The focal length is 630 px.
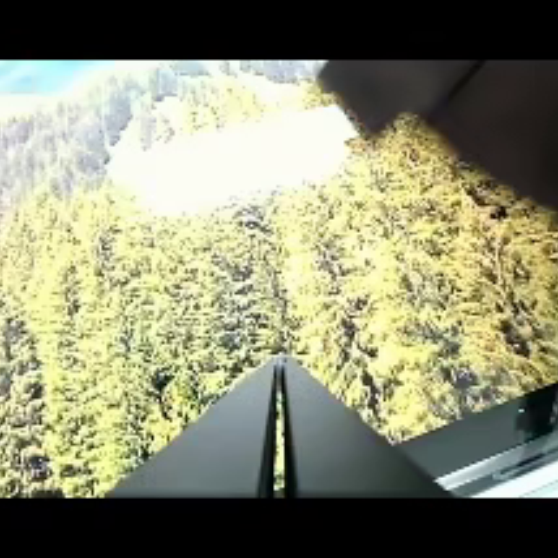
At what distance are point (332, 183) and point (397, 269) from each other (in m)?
0.096

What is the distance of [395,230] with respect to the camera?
56.2 centimetres

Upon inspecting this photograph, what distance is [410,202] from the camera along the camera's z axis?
57.0 cm

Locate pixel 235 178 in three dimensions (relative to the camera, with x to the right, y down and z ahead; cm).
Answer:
(-3.7, -8.6, 54.0)

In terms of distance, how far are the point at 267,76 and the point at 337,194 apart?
12.4 centimetres

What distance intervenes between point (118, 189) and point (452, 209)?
0.297 m

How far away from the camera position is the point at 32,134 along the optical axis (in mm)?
524

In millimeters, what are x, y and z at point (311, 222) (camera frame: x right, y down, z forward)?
(28, -49, 549)

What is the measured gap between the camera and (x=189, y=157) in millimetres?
536

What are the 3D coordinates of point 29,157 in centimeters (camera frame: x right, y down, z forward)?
(-20.8, -10.1, 51.9)

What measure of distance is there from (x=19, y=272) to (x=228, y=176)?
18.9 cm

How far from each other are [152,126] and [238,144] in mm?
75

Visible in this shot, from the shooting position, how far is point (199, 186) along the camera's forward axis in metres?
0.531

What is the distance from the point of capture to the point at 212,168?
53.7 centimetres

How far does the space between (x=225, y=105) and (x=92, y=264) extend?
182 mm

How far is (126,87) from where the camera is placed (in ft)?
1.771

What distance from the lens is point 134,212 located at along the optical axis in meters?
0.520

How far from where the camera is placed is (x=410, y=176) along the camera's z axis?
1.883ft
